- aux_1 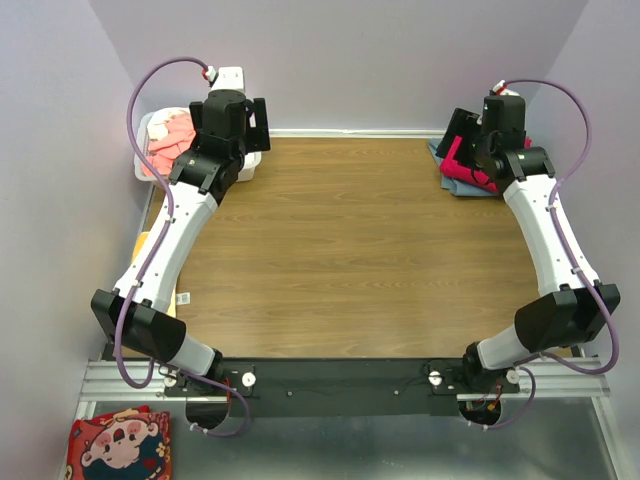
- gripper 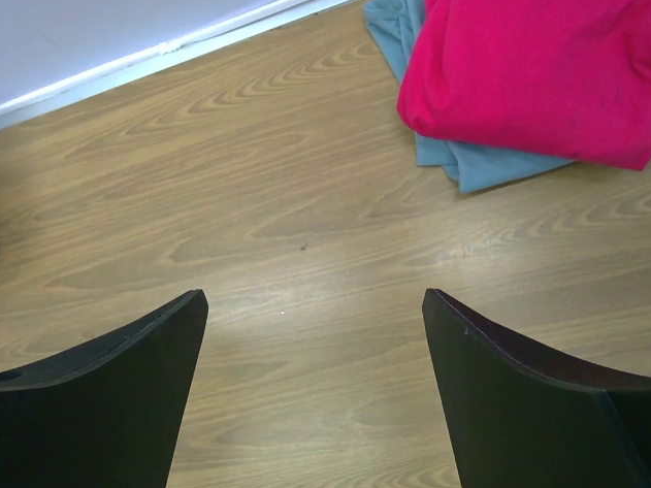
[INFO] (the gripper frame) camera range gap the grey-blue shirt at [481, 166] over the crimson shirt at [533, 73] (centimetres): 5.6
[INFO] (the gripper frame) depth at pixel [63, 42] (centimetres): 48.7
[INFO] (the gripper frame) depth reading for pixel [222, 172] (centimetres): 47.7
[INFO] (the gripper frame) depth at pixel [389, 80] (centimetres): 43.6
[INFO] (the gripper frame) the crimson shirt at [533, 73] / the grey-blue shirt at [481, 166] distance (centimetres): 8.7
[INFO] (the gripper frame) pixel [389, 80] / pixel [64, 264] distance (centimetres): 46.4
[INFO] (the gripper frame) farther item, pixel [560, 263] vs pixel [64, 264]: pixel [64, 264]
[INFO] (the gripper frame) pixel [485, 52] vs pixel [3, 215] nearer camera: pixel [485, 52]
